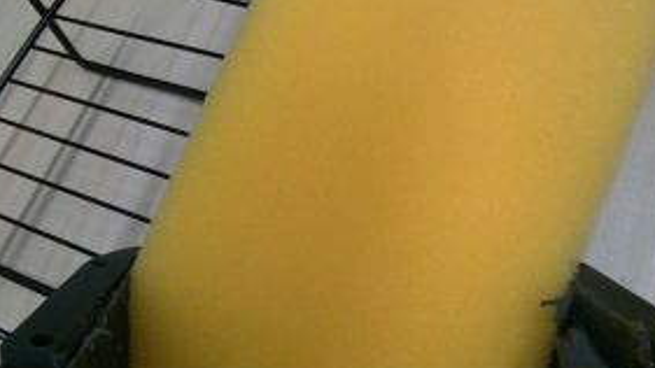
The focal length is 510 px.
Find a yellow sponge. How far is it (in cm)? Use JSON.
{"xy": [388, 189], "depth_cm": 7.8}
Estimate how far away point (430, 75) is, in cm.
7.8
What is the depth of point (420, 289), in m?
0.076
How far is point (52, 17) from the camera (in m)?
0.229
